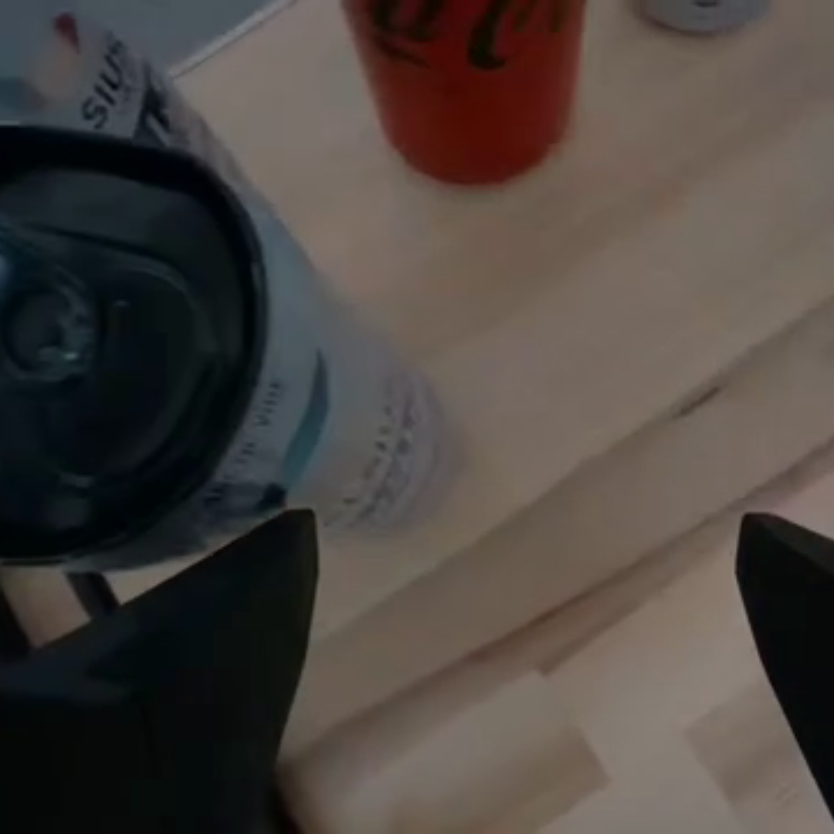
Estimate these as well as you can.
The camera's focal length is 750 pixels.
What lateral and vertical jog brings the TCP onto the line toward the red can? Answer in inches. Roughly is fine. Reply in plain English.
Just 0 in left and 3 in up.
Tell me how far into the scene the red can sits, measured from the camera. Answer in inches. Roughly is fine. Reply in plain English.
Roughly 7 in.
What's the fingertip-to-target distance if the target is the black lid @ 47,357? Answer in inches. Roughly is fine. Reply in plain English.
Roughly 3 in.
